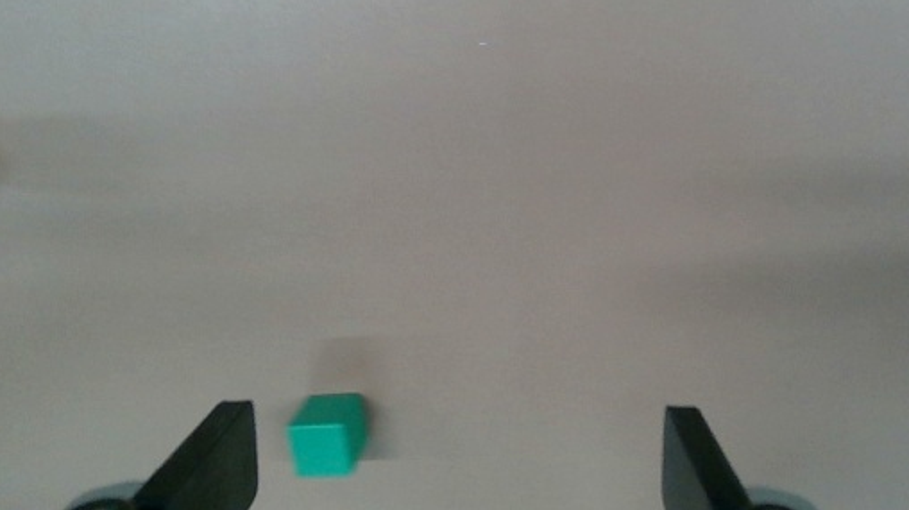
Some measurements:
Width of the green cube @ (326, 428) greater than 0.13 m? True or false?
False

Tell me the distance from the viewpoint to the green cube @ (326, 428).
The depth is 582 mm.

